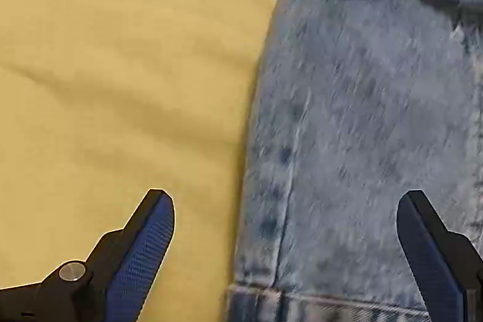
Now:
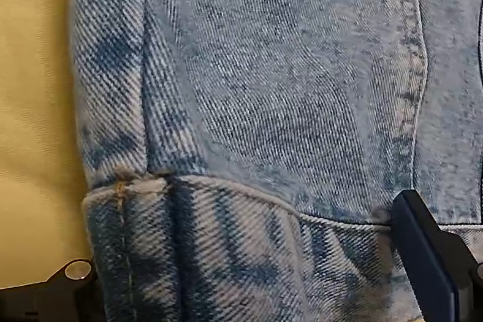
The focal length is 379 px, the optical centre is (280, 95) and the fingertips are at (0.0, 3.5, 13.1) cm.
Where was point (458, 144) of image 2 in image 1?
out of view
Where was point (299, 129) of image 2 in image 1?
[394, 250]
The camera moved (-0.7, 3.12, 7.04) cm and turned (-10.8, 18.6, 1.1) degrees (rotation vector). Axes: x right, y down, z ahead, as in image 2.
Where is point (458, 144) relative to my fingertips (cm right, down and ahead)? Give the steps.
Match in image 1: out of view, so can't triangulate
Estimated depth ≈ 14.8 cm
Right of the camera ≈ 7.6 cm
Down from the camera ≈ 2.1 cm
Offset = (right, down, depth) - fingertips = (7.6, 2.1, 14.8) - (0.0, 3.5, 13.1) = (7.6, -1.4, 1.7) cm
Between the fingers? no
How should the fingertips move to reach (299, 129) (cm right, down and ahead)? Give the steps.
Match in image 1: (394, 250)
Lens distortion: too large to triangulate
Estimated depth ≈ 11.7 cm
Right of the camera = (x - centre x) * depth / focal length = (299 - 280) * 11.7 / 379 = 0.6 cm
Down from the camera = (y - centre y) * depth / focal length = (129 - 95) * 11.7 / 379 = 1.0 cm
Offset = (right, down, depth) - fingertips = (0.6, 1.0, 11.7) - (0.0, 3.5, 13.1) = (0.6, -2.5, -1.4) cm
Between the fingers? no
